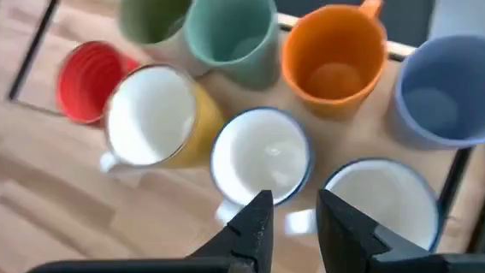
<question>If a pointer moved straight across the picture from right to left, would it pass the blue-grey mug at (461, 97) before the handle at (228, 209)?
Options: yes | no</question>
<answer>yes</answer>
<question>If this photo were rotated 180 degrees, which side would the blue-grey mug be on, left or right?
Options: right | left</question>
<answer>left</answer>
